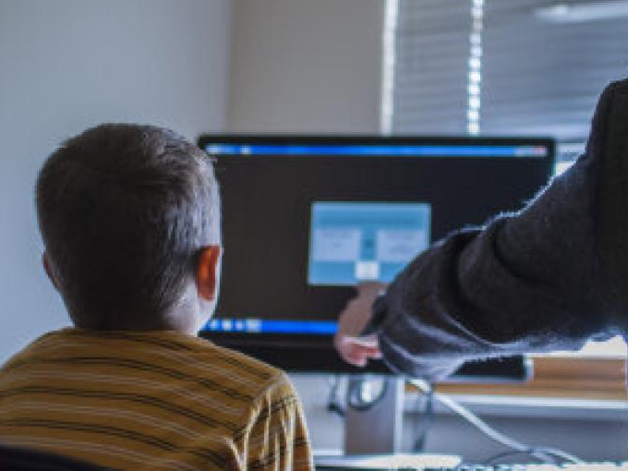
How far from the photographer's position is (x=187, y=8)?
2.15 metres

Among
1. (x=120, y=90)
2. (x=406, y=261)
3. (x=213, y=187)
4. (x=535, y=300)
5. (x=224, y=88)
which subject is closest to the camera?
(x=535, y=300)

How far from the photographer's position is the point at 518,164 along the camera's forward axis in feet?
5.21

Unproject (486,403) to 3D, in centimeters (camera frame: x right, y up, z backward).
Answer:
(33, -32, -192)

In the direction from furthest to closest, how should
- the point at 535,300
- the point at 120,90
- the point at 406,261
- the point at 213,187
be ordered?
1. the point at 120,90
2. the point at 406,261
3. the point at 213,187
4. the point at 535,300

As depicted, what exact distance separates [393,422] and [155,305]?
0.67m

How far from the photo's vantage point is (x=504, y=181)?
1591 millimetres

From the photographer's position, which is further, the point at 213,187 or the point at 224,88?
the point at 224,88

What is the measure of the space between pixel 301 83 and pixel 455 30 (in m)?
0.36

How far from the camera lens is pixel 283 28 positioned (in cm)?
230

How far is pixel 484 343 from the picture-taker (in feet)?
3.37

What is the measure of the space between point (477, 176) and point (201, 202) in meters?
0.64

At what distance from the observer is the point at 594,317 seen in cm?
91

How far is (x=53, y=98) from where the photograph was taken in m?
1.75

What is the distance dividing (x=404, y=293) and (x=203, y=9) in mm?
1285

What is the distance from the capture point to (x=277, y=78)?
2.28m

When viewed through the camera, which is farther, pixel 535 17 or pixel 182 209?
pixel 535 17

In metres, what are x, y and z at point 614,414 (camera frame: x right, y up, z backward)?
(0.54, -0.32, -1.80)

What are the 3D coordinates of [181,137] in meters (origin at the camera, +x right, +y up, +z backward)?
(-0.15, 0.11, -1.14)

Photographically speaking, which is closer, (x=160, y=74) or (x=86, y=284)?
(x=86, y=284)

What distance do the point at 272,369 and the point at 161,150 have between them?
0.26 m

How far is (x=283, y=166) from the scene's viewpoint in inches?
66.4

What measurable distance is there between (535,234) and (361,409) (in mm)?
780
